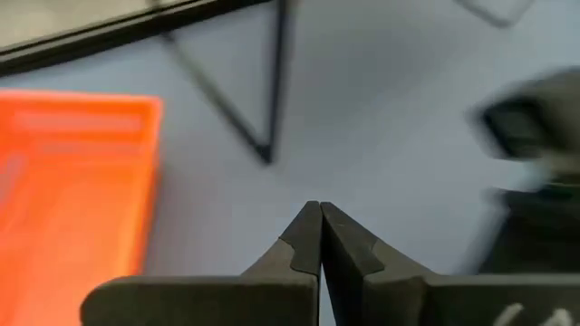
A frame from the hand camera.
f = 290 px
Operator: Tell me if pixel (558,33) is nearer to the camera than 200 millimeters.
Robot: no
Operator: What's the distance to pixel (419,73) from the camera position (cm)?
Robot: about 33.3 centimeters
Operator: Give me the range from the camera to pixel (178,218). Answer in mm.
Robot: about 213 millimeters
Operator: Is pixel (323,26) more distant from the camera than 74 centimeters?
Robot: no
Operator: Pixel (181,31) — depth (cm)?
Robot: about 32.5 centimeters
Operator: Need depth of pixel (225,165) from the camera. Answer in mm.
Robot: about 241 millimeters
